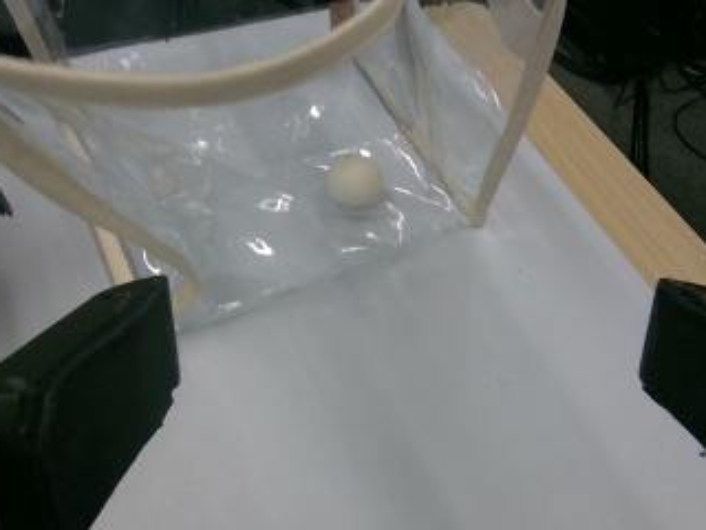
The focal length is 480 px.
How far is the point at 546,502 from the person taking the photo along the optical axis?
0.263m

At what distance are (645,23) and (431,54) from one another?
1240mm

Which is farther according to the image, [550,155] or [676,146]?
[676,146]

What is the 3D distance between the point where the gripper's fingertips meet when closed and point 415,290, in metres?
0.212

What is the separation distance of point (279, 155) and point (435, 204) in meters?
0.124

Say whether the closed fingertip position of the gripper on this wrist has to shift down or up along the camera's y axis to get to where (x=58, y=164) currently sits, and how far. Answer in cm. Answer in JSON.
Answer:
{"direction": "up", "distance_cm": 3.9}

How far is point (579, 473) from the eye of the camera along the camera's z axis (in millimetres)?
272

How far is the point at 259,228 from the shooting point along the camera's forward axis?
1.096ft

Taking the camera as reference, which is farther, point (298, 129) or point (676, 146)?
point (676, 146)

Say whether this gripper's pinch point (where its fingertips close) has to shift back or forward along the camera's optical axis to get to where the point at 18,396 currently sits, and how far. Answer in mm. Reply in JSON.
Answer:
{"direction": "back", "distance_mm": 59}

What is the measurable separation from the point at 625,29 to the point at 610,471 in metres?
1.492

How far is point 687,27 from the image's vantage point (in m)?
1.401

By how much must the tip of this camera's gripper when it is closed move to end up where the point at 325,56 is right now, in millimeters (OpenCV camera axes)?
(-20, -64, 20)

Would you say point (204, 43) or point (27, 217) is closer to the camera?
point (27, 217)

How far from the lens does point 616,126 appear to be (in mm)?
1351

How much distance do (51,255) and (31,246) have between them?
0.015m

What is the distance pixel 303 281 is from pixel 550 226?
19.1 cm

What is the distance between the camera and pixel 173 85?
0.122 m

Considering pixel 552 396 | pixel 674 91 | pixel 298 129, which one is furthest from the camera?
pixel 674 91

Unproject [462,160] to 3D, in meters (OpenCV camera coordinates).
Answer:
(0.087, -0.084, 0.381)

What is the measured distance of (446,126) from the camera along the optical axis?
0.399 metres

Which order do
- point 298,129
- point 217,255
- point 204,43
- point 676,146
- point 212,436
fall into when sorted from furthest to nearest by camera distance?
1. point 676,146
2. point 204,43
3. point 298,129
4. point 217,255
5. point 212,436

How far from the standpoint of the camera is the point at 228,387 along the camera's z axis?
280 mm

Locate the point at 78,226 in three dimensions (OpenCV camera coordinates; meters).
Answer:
(-0.182, -0.026, 0.322)

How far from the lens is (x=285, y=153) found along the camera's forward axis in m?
0.369

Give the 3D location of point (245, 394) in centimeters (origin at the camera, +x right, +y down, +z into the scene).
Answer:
(-6.2, 7.4, 27.9)

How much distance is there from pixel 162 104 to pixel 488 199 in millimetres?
243
